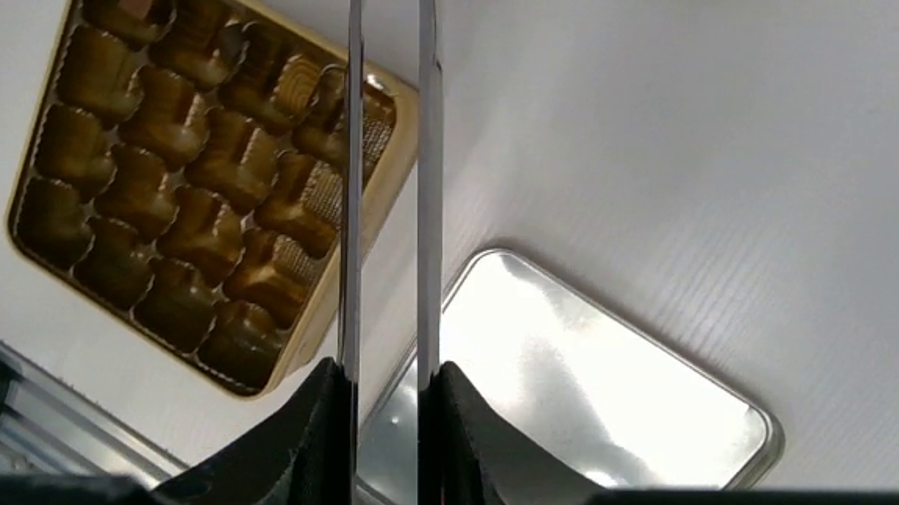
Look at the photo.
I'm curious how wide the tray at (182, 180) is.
Around 171 mm across.
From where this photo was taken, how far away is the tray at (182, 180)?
322 mm from the camera.
